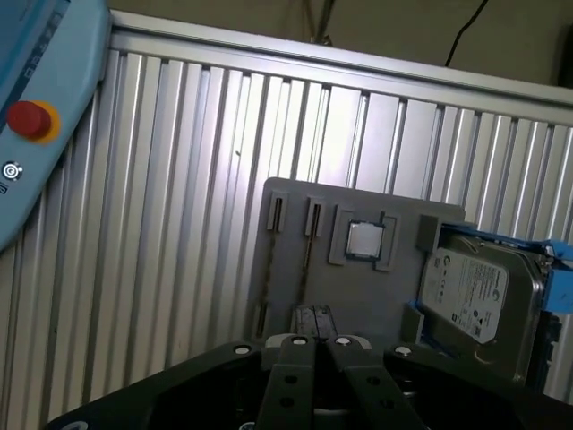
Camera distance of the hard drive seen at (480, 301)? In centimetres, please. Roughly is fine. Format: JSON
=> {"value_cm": 26}
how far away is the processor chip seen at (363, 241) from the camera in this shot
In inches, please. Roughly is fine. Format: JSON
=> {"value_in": 14}
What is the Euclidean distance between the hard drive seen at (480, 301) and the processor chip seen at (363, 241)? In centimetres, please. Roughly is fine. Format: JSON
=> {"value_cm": 11}
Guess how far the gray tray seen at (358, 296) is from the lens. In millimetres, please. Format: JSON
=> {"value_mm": 360}
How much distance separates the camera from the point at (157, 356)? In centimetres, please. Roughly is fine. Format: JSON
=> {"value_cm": 37}
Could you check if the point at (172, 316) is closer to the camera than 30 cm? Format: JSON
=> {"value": false}
